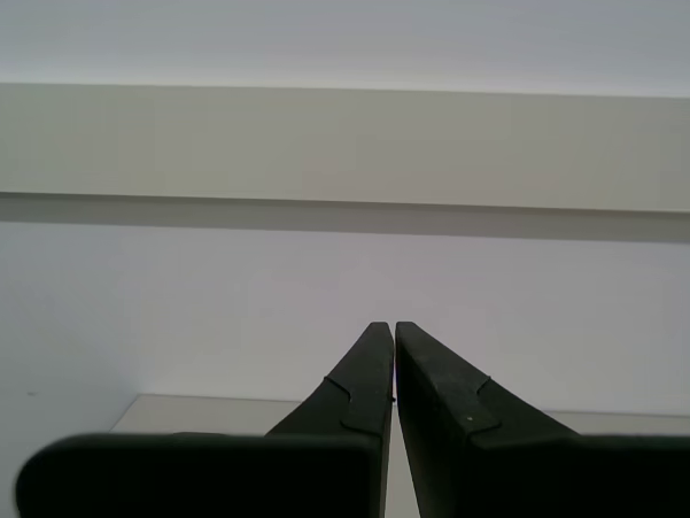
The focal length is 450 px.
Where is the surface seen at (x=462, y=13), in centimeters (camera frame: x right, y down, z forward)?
(12.5, -26.3, 48.4)

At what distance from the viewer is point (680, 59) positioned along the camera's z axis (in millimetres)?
489

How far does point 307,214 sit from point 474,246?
0.715 feet

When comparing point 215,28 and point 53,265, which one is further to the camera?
point 53,265

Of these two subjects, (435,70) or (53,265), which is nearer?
(435,70)

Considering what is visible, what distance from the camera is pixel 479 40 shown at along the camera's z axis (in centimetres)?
49.0

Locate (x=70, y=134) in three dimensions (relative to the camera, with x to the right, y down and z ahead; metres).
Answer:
(-0.296, -0.134, 0.487)

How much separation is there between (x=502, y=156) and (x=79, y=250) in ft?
1.743

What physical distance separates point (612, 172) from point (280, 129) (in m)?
0.365

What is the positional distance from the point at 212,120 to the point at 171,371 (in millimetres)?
359

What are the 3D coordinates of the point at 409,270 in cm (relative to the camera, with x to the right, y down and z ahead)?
(8.4, 1.5, 58.9)

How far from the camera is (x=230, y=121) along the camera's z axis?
47.9cm

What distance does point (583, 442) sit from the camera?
3.5 cm

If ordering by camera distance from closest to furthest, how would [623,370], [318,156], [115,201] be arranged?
[318,156], [115,201], [623,370]

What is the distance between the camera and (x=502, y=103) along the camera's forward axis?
46.6 cm

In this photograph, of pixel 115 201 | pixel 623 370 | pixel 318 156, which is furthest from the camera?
pixel 623 370

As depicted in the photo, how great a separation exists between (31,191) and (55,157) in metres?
0.052

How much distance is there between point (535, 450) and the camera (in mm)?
41

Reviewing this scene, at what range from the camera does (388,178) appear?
498 mm

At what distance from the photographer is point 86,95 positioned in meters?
0.473

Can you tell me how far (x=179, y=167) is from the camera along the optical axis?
0.499m

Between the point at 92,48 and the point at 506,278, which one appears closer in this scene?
the point at 92,48

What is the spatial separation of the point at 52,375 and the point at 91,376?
0.056m
